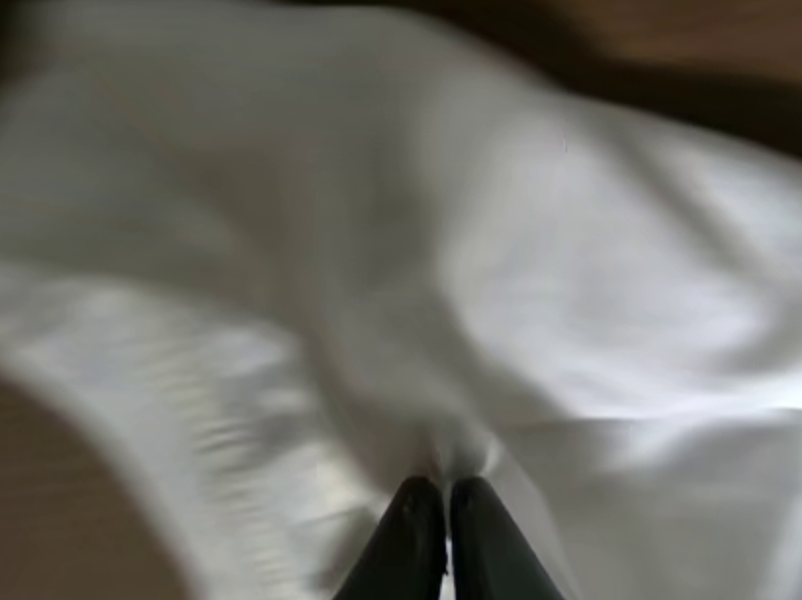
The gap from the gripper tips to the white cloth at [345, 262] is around 40 millimeters.
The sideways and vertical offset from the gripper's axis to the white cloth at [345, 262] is 14 millimeters to the left and 32 millimeters up.
